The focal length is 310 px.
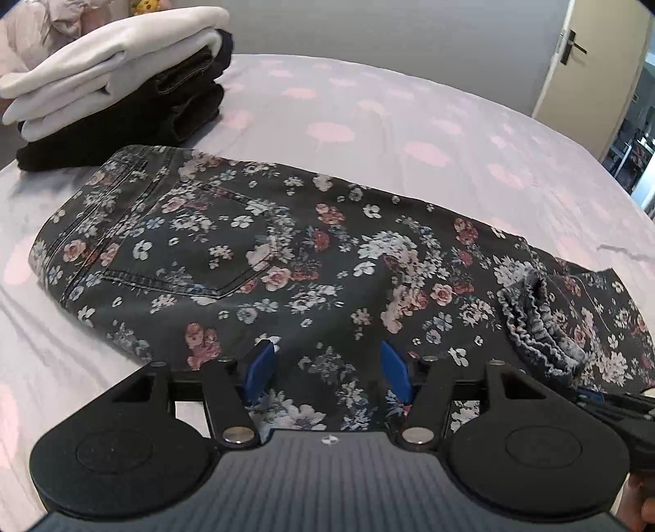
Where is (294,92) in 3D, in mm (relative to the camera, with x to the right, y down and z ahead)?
(-69, -358, 533)

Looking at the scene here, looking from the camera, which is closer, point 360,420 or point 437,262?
point 360,420

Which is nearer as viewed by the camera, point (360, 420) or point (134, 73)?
point (360, 420)

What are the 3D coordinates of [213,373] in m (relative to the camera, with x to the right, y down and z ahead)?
(-0.037, 0.032, 0.089)

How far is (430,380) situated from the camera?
86mm

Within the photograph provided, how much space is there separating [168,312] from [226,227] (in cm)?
9.5

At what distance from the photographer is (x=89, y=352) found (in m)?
0.168

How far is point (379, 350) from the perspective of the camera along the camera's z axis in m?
0.209

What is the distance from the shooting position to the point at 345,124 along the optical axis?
450 mm

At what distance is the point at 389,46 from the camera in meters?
1.342

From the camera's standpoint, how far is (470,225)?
0.300 m

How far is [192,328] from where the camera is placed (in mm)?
178

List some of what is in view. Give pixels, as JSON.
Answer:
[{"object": "door", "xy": [590, 57]}]

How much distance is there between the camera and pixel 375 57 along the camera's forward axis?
1406mm

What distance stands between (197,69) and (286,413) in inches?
16.73

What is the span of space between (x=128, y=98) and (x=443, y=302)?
39.3 centimetres

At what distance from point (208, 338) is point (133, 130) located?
11.02 inches

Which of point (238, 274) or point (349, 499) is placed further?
point (238, 274)
